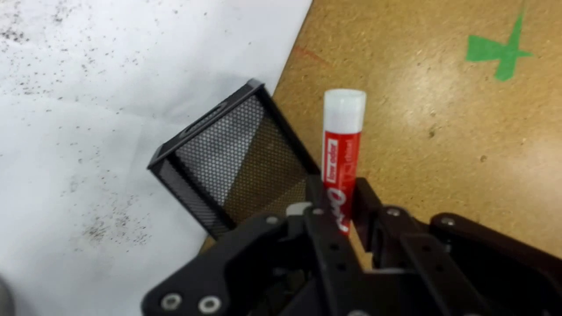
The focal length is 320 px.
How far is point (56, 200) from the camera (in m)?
0.269
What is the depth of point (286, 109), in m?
0.284
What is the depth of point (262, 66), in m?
0.268
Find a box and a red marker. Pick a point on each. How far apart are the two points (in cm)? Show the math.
Box: pixel (186, 200), depth ~ 26.8 cm
Red marker: pixel (342, 158), depth ~ 14.9 cm
Offset across the image ~ 11.3 cm
Depth offset = 26.8 - 14.9 = 11.9 cm
Straight-line distance = sqrt(offset across the image**2 + depth offset**2) = sqrt(11.3**2 + 11.9**2) = 16.4 cm
